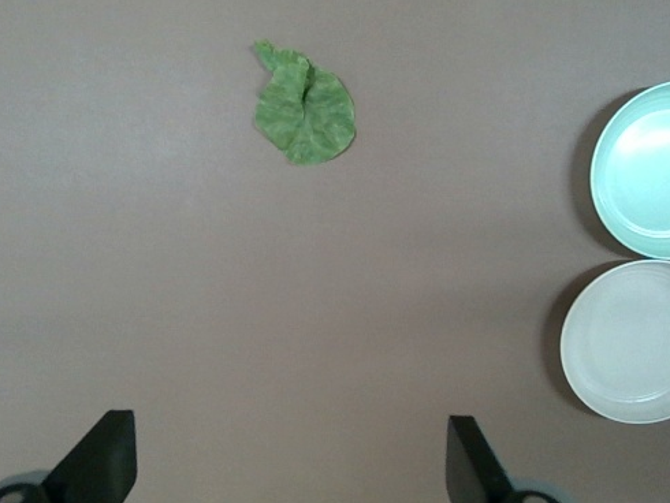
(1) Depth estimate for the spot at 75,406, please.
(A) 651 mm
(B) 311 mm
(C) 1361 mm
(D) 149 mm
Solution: (A) 651 mm
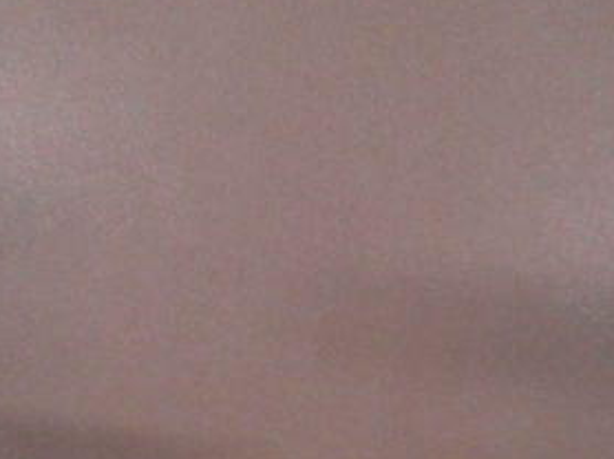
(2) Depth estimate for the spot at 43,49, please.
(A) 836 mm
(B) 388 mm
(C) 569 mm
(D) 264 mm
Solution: (D) 264 mm
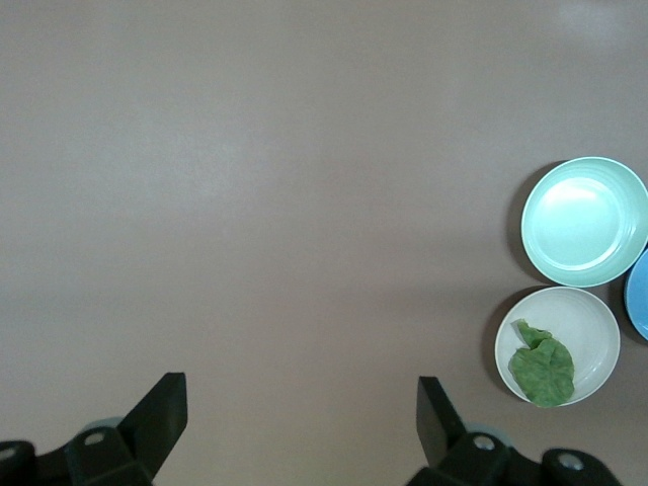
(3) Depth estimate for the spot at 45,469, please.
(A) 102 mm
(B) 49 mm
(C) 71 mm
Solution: (A) 102 mm
